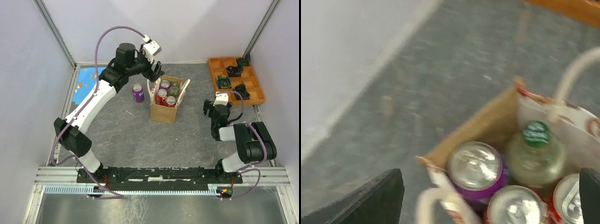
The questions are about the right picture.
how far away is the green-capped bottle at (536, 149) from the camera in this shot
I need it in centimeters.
approx. 33.1 cm
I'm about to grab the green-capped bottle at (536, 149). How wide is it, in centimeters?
approx. 6.2 cm
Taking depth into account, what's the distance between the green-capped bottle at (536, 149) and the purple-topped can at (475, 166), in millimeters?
approx. 76 mm
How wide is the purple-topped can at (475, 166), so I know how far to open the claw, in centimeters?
approx. 6.0 cm
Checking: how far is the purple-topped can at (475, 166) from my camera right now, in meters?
approx. 0.374 m
